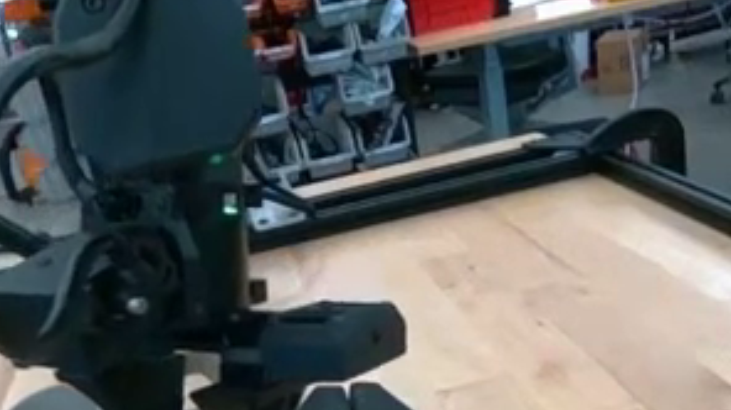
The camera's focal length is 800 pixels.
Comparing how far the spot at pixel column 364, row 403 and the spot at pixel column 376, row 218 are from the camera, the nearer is the spot at pixel column 364, row 403.
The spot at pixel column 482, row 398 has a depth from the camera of 450 millimeters.
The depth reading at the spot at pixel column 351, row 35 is 2111 millimeters.
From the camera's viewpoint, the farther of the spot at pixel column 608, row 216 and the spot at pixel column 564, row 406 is the spot at pixel column 608, row 216.
